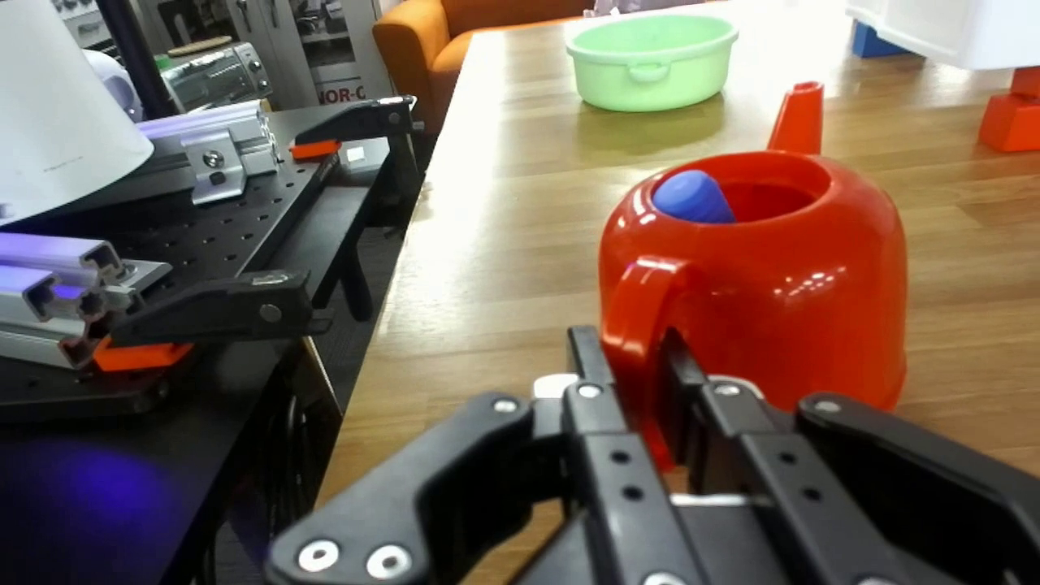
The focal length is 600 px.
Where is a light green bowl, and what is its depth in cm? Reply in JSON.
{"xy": [652, 59], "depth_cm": 48.9}
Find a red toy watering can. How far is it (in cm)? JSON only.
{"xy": [774, 287], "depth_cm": 16.5}
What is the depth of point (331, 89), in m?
2.464
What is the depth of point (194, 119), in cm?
43.9
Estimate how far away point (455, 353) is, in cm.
28.3
